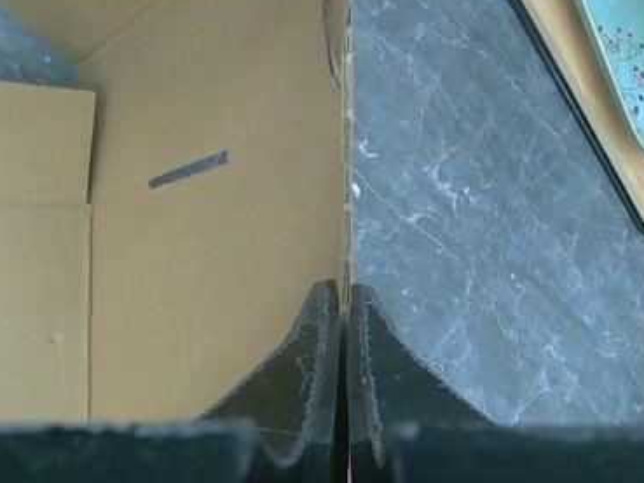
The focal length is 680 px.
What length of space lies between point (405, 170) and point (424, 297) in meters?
0.074

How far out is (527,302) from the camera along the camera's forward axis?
41.9 cm

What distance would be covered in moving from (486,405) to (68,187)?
0.259 meters

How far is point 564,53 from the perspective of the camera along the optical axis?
1.408 ft

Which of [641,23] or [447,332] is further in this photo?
[641,23]

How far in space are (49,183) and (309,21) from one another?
0.528ft

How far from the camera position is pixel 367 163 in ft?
1.253

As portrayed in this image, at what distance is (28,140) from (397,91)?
20.1 cm

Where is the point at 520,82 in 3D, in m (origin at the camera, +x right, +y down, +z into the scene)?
(0.129, -0.103, 0.432)

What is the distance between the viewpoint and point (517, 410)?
0.410 m

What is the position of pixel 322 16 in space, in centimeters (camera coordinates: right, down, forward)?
(0.0, -6.1, 18.1)

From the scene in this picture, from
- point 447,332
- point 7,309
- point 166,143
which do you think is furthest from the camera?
point 447,332

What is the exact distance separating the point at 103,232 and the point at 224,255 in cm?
9.2

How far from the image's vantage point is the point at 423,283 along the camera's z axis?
0.390 metres

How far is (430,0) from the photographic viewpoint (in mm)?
408

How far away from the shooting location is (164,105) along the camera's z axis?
24.8 cm

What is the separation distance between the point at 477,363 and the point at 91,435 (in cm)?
38.4

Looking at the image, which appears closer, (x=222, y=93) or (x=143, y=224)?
(x=222, y=93)

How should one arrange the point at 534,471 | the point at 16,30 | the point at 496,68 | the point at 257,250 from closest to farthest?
the point at 534,471 → the point at 257,250 → the point at 16,30 → the point at 496,68

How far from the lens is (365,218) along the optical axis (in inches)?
14.90

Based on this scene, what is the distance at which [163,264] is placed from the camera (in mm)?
245

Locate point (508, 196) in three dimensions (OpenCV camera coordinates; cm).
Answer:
(11.7, -2.9, 42.0)

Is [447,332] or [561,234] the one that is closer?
[447,332]
